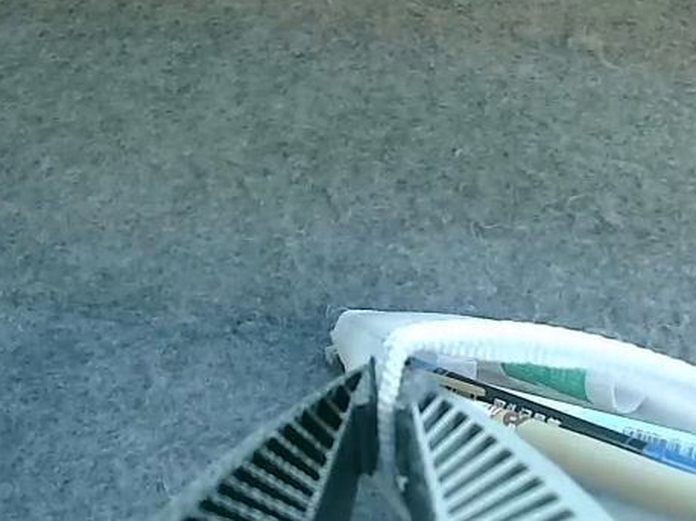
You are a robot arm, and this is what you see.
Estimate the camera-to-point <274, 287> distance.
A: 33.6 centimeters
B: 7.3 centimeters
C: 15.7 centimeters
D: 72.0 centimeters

A

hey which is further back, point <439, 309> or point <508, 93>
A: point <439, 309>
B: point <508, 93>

B

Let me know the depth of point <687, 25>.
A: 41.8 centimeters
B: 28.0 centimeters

A

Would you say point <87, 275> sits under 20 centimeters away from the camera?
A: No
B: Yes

A

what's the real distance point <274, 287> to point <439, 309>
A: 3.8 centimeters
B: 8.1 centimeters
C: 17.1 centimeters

B

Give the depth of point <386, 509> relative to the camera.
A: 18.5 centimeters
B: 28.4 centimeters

B

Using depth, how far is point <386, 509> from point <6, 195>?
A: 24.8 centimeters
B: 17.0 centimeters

A

